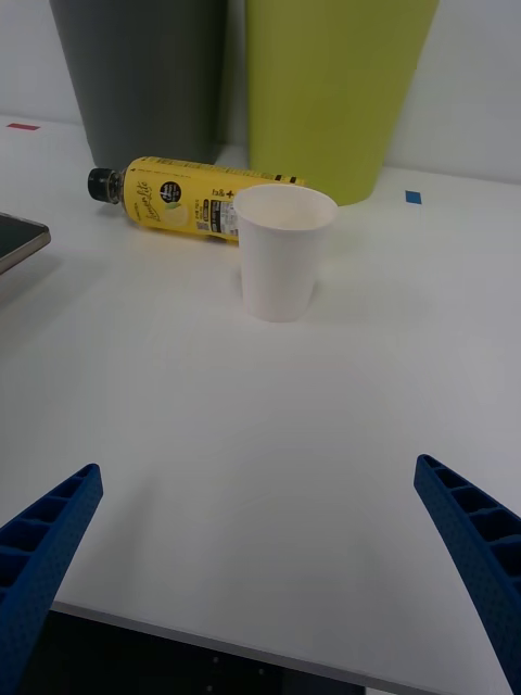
closest to lens, the white paper cup located at (282, 251) or the gray bin located at (140, 66): the white paper cup
the white paper cup located at (282, 251) span across: 5.8 cm
the yellow-labelled plastic bottle located at (186, 199) compared to the black phone located at (16, 240), nearer: the black phone
viewer distance to the light green bin located at (332, 87): 39.9 cm
the white paper cup located at (282, 251) real-world length: 10.2 cm
